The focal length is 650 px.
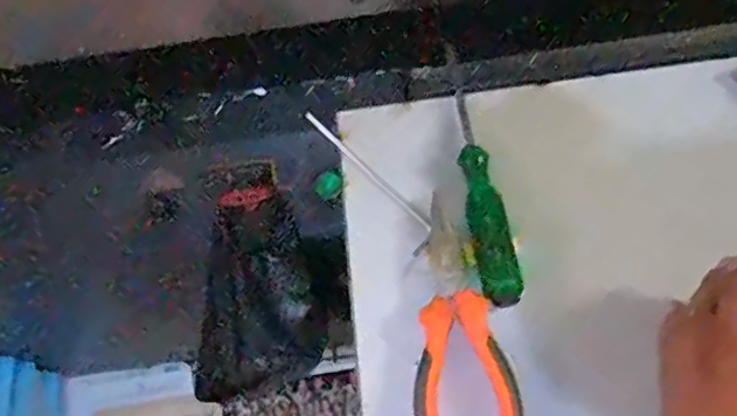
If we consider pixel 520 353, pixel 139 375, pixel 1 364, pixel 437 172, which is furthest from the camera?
pixel 139 375

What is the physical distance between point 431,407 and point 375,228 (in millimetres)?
114

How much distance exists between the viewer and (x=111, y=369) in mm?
1036

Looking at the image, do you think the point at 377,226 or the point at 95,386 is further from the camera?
the point at 95,386

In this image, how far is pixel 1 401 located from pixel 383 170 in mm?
776

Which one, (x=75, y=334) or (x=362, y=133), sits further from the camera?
(x=75, y=334)

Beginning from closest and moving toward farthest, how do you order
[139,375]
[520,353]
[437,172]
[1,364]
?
1. [520,353]
2. [437,172]
3. [1,364]
4. [139,375]

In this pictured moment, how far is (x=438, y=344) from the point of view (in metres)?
0.366

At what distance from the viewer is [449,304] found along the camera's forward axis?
0.374 metres

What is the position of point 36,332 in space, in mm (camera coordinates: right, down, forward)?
(-492, 184, 981)

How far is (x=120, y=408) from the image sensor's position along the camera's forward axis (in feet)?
3.414

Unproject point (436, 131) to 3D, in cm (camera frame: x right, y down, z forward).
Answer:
(4.5, -5.1, 43.3)

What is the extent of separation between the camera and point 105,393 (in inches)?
41.06

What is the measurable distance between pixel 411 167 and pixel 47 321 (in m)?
0.784

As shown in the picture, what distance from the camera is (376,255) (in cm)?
40.9

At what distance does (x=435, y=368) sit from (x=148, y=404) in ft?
2.627

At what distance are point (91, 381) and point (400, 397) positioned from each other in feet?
2.634

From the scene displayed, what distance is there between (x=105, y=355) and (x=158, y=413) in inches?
4.76

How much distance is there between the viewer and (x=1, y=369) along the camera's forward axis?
93.7 centimetres

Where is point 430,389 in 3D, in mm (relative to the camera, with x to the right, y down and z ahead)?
(34, 99, 362)

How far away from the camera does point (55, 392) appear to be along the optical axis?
0.988 meters

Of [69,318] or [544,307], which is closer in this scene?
[544,307]

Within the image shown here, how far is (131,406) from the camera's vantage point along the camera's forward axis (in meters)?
1.038
